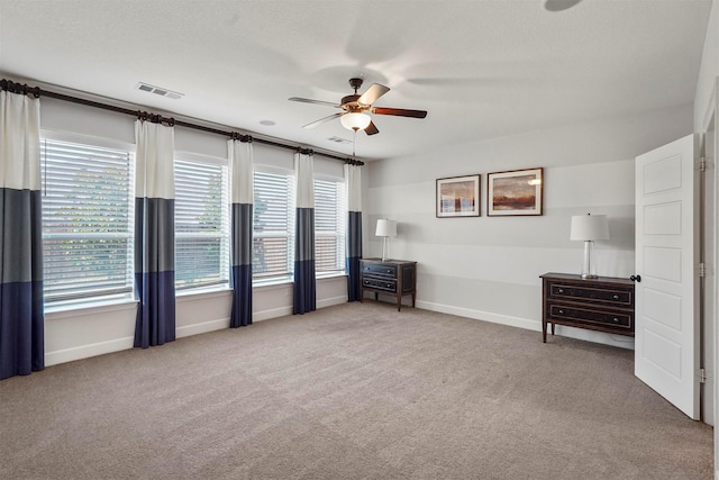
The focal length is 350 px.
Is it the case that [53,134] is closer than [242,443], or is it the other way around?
[242,443]

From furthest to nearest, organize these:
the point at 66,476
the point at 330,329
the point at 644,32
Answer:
the point at 330,329, the point at 644,32, the point at 66,476

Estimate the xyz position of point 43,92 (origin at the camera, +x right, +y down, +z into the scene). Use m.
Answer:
(-3.00, -1.40, 3.37)

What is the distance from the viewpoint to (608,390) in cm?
305

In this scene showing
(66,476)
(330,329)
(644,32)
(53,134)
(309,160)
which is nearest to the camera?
(66,476)

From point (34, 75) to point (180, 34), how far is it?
72.4 inches

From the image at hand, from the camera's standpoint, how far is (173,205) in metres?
4.25

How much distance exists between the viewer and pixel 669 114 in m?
3.93

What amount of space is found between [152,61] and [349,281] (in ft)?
15.1

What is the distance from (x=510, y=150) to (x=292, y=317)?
4103 millimetres

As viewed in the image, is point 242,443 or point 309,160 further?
point 309,160

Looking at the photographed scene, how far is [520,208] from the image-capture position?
5.04m

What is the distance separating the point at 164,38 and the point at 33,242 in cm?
232

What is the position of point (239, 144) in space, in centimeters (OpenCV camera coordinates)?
(-167, -133, 495)

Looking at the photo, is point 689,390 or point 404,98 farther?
point 404,98

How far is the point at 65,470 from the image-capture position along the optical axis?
2006mm

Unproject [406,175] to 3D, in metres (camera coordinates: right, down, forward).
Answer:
(0.85, -1.17, 6.47)

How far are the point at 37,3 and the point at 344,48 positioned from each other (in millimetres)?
1954

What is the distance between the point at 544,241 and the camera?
482 cm

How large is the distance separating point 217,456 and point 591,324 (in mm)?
3866

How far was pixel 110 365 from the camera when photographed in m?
3.52

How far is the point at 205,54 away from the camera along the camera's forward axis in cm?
283

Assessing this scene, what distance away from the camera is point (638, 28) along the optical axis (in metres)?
2.42
